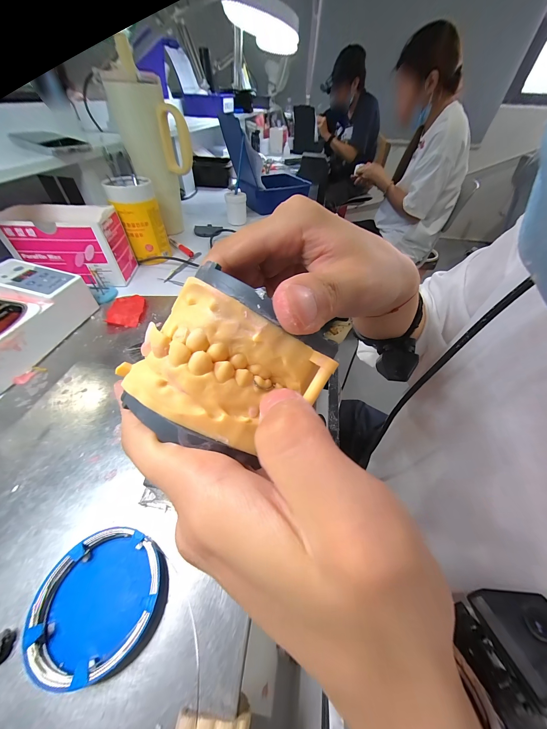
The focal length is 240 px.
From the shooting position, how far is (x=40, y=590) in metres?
0.169

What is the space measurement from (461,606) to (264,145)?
5.623ft

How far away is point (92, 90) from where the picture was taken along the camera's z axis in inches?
21.11

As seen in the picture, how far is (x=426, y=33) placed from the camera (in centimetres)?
77.6

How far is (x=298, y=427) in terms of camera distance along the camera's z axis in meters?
0.063

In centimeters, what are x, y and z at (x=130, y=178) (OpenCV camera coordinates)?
(-25.9, -33.9, 44.0)

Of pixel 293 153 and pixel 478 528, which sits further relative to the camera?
pixel 293 153

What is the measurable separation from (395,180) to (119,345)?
1279 millimetres

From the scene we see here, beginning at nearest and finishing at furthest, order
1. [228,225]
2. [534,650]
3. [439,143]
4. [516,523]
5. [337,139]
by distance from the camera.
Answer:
[534,650] → [516,523] → [228,225] → [439,143] → [337,139]

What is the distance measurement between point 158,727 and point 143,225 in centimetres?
58.4

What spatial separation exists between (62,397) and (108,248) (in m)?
0.250

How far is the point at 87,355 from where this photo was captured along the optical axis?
13.10 inches

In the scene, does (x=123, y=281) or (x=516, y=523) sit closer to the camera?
(x=516, y=523)

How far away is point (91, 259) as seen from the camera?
0.401 metres

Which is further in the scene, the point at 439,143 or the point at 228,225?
the point at 439,143

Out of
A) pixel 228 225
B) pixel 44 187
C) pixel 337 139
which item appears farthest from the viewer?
pixel 337 139

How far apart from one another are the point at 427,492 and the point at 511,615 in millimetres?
139

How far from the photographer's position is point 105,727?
0.459ft

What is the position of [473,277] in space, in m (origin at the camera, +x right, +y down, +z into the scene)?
(0.206, -0.090, 0.250)

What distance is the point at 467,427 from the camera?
0.733ft

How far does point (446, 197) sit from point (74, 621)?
1.454 m

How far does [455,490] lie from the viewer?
0.693ft

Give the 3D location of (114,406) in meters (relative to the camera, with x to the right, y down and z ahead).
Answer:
(-0.183, 0.048, 0.277)
